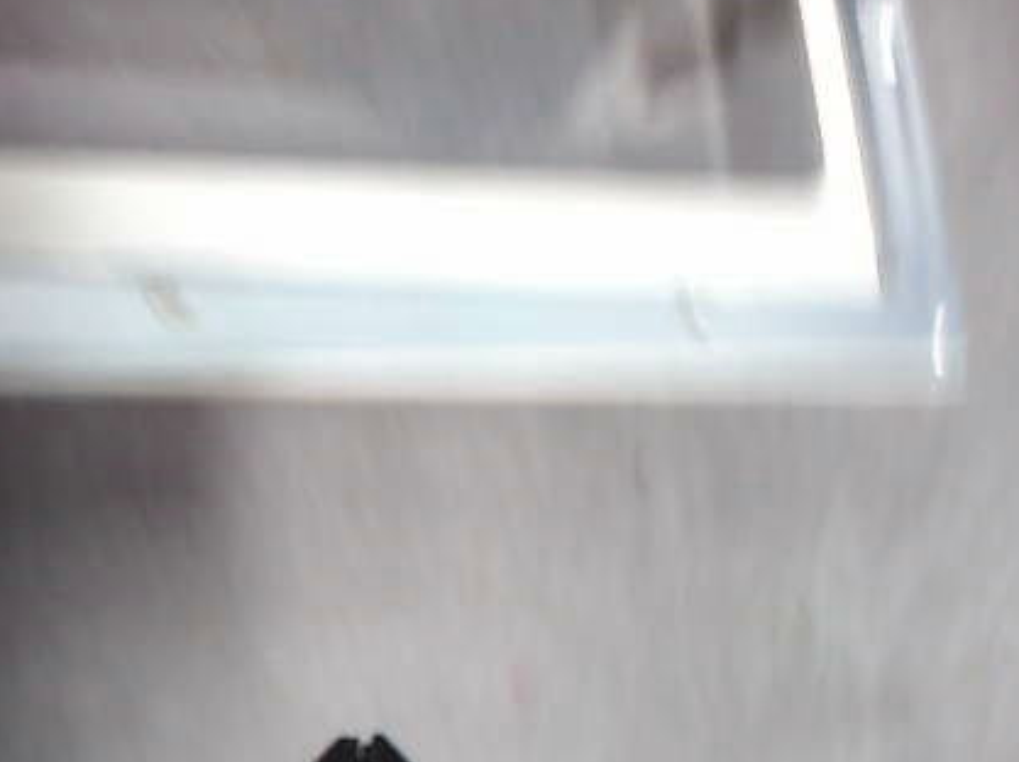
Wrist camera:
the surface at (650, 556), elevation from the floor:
0.000 m
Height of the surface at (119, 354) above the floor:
0.045 m
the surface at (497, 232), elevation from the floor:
0.042 m
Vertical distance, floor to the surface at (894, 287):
0.043 m
